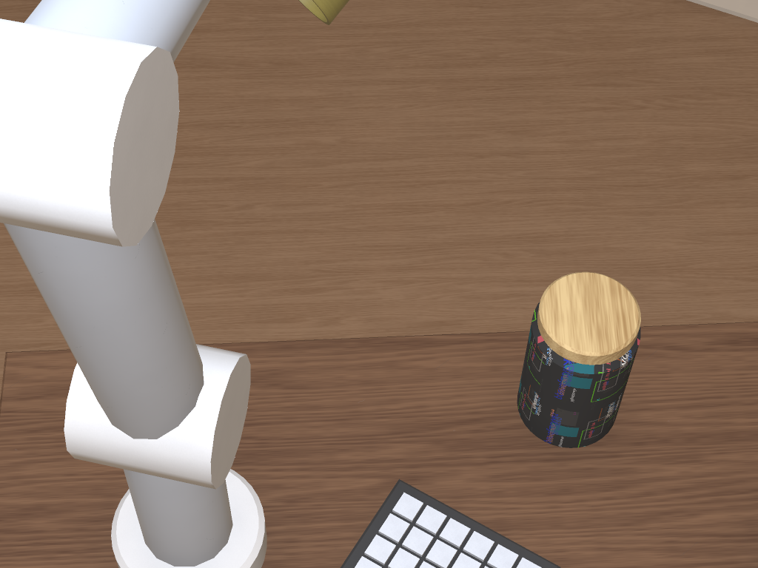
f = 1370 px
What's the depth to the jar at (578, 359)? Use a full sentence.
Answer: In this image, the depth of the jar at (578, 359) is roughly 92.0cm.
Work out how far the surface at (445, 530) is from the camera's viewpoint. Use a full sentence.
Answer: In camera coordinates, the surface at (445, 530) has a depth of 96.0cm.
Find the distance between the surface at (448, 61) and the camera. Use a full sentence.
Answer: The range from the camera to the surface at (448, 61) is 238.3cm.
How far is the surface at (79, 195) from me, looking through this camera? Use a full sentence.
Answer: In camera coordinates, the surface at (79, 195) has a depth of 51.1cm.
I want to know how far the surface at (214, 38) is from the camera. Use a full sentence.
Answer: Along the camera's viewing axis, the surface at (214, 38) is 240.6cm out.
need distance the jar at (578, 359) to the surface at (214, 38)
Use a full sentence.
Answer: The straight-line distance between the jar at (578, 359) and the surface at (214, 38) is 161.8cm.
